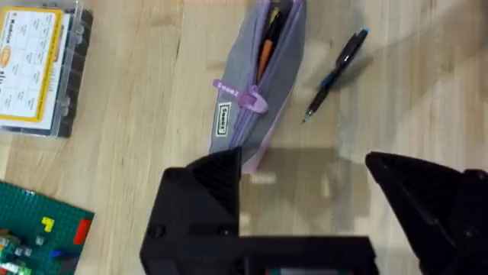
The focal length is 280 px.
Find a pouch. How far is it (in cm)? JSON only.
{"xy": [252, 101], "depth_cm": 27.2}
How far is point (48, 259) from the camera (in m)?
0.369
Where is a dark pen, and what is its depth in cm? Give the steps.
Location: (354, 43)
Endpoints: (303, 122), (364, 29)
Size in pixels = sqrt((364 - 303)**2 + (122 - 29)**2) = 111 px
True size ~ 14.7 cm
Distance from the camera = focal length * true size / size in pixels = 280 * 14.7 / 111 = 37.1 cm
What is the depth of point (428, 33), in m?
0.363
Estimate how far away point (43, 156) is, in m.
0.397
